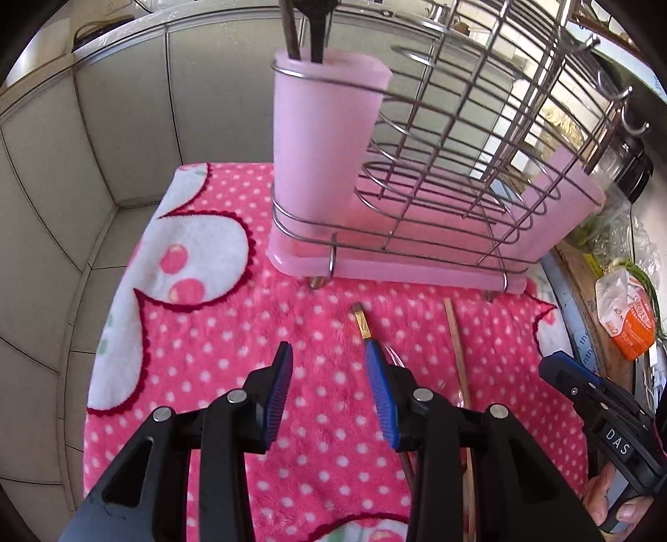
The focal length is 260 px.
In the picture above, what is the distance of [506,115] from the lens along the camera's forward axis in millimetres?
663

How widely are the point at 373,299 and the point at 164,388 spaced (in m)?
0.184

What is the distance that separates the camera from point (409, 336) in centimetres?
20.7

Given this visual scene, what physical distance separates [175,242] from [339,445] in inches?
8.98

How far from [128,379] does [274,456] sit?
0.414ft

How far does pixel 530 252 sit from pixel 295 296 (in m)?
0.223

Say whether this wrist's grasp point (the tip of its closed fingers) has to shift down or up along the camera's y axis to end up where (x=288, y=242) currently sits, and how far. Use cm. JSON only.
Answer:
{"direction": "up", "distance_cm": 6.5}

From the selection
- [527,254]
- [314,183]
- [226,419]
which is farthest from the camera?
[527,254]

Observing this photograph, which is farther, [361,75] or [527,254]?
[527,254]

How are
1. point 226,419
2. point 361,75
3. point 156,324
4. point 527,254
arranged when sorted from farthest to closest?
1. point 527,254
2. point 156,324
3. point 361,75
4. point 226,419

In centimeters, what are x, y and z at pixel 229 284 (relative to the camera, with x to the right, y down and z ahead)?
(-8.5, 0.1, 20.3)

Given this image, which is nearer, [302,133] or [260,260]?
[302,133]

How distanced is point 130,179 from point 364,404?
1.100m

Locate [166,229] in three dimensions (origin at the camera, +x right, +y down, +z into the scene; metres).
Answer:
(-0.171, -0.056, 0.222)

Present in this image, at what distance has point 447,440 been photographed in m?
0.055

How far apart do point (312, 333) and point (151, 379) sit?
13.3 centimetres

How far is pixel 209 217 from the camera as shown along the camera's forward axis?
240 mm

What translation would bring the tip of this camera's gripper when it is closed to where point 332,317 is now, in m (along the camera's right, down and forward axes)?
(0.001, -0.008, 0.071)

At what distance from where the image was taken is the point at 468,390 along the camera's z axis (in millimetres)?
184

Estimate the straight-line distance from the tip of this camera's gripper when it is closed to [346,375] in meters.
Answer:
0.059

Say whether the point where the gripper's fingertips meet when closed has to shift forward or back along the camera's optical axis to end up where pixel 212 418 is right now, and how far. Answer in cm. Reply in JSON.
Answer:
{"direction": "back", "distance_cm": 6.7}

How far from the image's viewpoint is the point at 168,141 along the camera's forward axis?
2.134 ft

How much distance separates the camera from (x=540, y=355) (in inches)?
8.19

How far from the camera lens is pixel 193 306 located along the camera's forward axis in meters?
0.189

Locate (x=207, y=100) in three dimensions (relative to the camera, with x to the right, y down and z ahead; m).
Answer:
(-0.379, -0.559, 0.571)

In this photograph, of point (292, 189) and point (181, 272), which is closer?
point (292, 189)

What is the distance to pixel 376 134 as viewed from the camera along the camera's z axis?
78.6cm
